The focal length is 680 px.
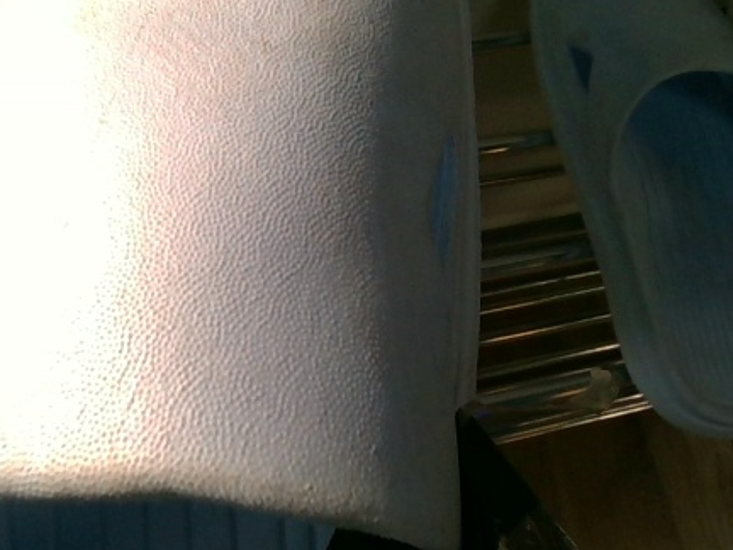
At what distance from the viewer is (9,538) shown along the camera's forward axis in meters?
0.100

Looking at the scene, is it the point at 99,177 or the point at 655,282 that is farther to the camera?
the point at 655,282

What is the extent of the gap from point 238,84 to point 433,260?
3.0 centimetres

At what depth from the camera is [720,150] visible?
0.282m

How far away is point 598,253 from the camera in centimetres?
26.2

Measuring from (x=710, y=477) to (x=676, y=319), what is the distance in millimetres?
420

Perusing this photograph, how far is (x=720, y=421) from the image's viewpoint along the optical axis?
0.804 feet

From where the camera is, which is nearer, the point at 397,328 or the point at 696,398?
the point at 397,328

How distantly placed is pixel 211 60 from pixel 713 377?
0.773ft

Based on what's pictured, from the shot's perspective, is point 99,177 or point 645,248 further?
point 645,248

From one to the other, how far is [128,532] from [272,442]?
6.9 centimetres

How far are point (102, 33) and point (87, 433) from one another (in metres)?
0.049

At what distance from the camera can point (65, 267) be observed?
68mm

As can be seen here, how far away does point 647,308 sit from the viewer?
0.814ft

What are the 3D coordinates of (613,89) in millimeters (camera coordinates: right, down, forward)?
(95, -72, 262)

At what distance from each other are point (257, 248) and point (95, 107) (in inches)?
1.06

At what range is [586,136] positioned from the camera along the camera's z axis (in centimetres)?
26.7

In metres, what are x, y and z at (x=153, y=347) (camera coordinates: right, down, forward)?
(-0.020, 0.007, 0.063)

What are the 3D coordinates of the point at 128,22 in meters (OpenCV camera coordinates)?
(-0.029, -0.030, 0.081)

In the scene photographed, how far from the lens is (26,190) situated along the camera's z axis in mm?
73

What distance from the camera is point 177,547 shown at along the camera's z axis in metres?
0.114
